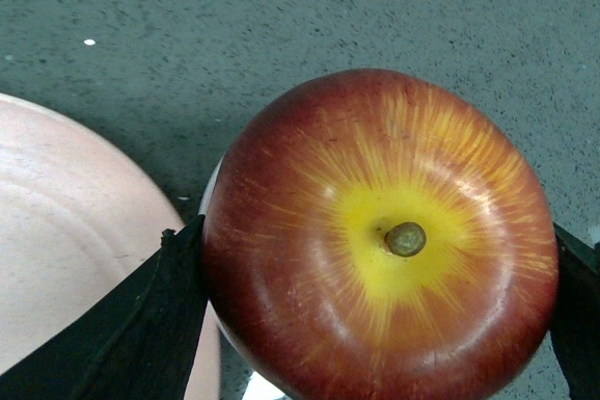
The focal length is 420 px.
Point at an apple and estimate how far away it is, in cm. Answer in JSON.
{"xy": [381, 258], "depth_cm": 7.4}
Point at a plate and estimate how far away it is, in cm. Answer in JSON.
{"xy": [84, 216], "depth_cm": 16.9}
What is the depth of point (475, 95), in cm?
25.5
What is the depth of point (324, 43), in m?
0.245
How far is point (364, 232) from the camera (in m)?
0.074
